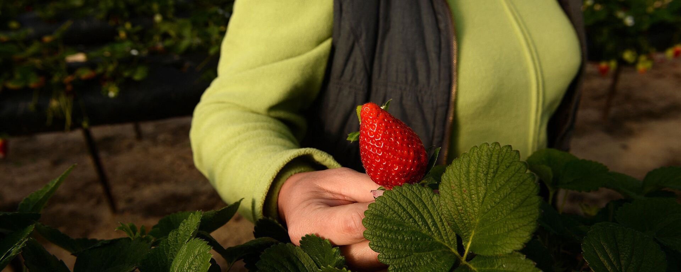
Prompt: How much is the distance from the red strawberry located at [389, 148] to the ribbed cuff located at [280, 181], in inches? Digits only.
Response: 7.6

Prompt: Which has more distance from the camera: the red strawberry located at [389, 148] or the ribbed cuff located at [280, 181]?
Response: ribbed cuff

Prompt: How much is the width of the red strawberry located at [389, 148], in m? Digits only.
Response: 0.041

